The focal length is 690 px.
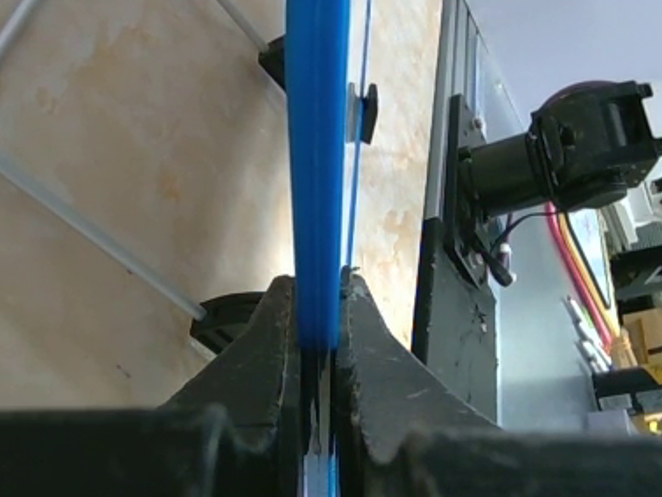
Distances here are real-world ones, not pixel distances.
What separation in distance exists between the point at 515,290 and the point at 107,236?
51.3 centimetres

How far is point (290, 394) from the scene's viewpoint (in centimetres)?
8.6

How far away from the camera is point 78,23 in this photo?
23.4cm

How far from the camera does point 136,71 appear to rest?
25.7 cm

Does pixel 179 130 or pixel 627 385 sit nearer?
pixel 179 130

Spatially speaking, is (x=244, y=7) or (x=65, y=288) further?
(x=244, y=7)

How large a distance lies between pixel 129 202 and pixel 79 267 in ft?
0.113

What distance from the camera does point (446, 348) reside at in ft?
1.530

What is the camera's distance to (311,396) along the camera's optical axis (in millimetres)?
96

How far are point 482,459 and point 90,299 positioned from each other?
0.654 ft

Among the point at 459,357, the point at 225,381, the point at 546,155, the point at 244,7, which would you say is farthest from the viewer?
the point at 546,155

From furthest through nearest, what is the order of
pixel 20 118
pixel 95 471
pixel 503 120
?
pixel 503 120 → pixel 20 118 → pixel 95 471

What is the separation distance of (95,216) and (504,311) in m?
0.464

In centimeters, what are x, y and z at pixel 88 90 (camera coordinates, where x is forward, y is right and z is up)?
(23.3, -8.4, 5.5)

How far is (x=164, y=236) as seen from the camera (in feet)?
0.825

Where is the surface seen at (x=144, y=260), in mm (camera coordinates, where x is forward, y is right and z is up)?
(240, -65, -4)

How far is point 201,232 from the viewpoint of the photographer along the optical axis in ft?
0.889

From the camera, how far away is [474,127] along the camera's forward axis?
642mm

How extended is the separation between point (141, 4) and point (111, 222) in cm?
9.7

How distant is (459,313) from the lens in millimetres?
505

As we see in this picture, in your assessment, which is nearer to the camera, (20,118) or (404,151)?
(20,118)

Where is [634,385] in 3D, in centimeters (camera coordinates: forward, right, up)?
(84.2, 36.6, -16.4)

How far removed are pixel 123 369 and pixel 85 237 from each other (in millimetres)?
44
